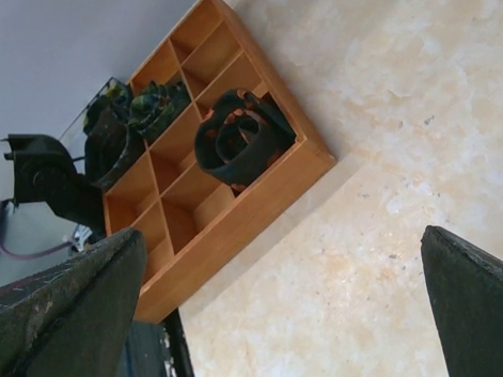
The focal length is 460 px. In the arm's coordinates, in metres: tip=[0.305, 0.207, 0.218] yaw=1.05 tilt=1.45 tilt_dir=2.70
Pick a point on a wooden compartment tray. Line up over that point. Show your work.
Wooden compartment tray: pixel (184, 236)
Going straight down, the gripper lands at: (476, 344)
Offset right in the picture ≈ -0.262 m
Offset up in the picture ≈ 0.133 m
Picture right, in the arm's axes = (cos(yaw), sin(yaw)) = (cos(1.05), sin(1.05)) = (0.498, 0.867)
Picture up, in the arm's axes = (-sin(yaw), cos(yaw)) = (-0.867, 0.498)
Move = offset right × picture right + offset up × picture up = -0.262 × (0.498, 0.867) + 0.133 × (-0.867, 0.498) = (-0.246, -0.161) m
New position = tip + move = (0.305, 0.207) + (-0.246, -0.161) = (0.059, 0.046) m
Length of the move = √((-0.246)² + (-0.161)²) = 0.294 m
Lined up before moving (within 0.02 m)? 0.294 ≥ 0.02, so no
